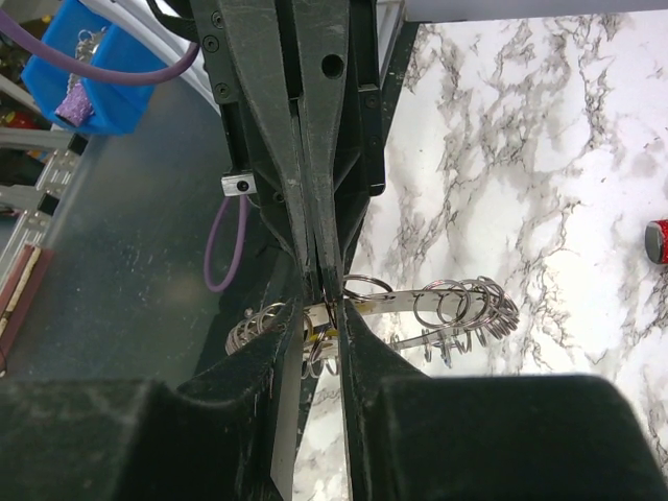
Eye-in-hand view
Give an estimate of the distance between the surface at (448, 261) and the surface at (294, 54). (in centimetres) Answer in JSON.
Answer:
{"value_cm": 32.7}
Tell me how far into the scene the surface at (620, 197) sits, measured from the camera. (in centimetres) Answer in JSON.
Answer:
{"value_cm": 40.0}
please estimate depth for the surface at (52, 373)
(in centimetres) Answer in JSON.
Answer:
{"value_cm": 56.3}
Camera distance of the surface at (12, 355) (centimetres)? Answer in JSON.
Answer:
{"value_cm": 59.9}
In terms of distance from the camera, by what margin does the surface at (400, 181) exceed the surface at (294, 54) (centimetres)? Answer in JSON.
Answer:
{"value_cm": 33.9}
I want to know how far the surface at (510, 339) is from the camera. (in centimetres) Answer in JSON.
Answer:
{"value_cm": 38.9}
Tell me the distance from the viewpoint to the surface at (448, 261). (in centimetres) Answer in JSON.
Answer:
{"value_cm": 43.5}
